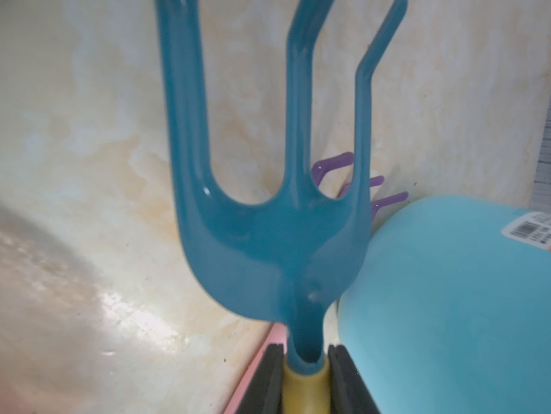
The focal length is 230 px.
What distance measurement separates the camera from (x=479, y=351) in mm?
85

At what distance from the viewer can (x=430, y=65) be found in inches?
5.69

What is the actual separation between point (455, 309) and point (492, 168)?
0.691 ft

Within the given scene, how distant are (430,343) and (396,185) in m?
0.104

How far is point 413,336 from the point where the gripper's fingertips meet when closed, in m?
0.062

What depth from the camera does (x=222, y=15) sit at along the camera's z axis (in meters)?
0.094

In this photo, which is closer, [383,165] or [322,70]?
[322,70]

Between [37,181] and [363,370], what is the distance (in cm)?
17.1

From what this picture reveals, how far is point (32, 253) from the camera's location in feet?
0.313

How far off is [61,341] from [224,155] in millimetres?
105

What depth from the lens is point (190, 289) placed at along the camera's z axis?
0.417 feet

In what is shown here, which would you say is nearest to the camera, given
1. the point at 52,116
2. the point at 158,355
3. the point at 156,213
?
the point at 52,116

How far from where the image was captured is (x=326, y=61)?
0.380ft

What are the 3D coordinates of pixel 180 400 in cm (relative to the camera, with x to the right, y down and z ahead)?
(-6.1, 11.7, 15.0)

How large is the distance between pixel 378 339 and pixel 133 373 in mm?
136

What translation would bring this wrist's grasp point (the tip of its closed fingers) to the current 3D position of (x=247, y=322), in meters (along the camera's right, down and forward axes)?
(-0.027, 0.017, 0.060)

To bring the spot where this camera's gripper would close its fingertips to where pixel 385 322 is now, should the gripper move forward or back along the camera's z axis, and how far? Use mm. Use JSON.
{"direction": "forward", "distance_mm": 30}

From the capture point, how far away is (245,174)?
11.8cm

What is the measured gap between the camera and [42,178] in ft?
0.294

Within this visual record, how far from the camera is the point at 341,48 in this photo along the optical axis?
117mm

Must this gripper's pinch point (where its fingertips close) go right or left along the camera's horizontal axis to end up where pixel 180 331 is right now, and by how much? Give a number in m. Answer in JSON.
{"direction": "left", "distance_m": 0.062}

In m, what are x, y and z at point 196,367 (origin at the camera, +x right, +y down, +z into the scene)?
(-0.049, 0.094, 0.147)

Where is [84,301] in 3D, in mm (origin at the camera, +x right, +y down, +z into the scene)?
(-83, 39, 108)

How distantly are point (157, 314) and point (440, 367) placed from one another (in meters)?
0.139

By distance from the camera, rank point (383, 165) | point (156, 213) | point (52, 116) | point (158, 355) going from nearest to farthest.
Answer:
point (52, 116) < point (156, 213) < point (158, 355) < point (383, 165)

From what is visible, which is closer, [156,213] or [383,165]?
[156,213]
